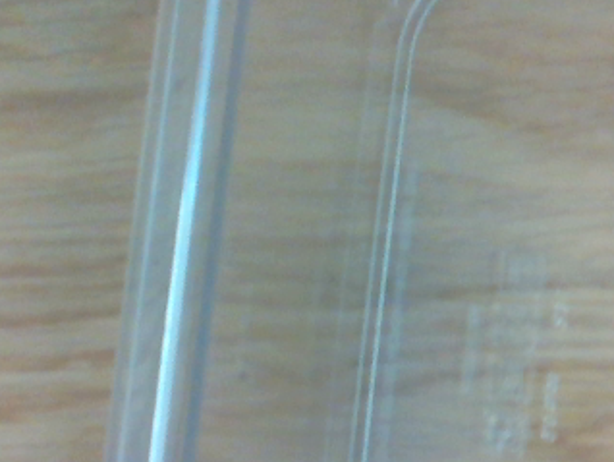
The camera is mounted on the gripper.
Operator: How far is point column 427, row 321 from me, looking through this camera in cm? Return JSON.
Robot: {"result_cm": 22.3}
Operator: how far apart point column 228, row 99 and point column 508, row 18
(in cm) Return JSON.
Robot: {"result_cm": 5.7}
Operator: Find the depth of point column 228, row 99. (in cm) Return JSON.
Robot: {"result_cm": 23.3}
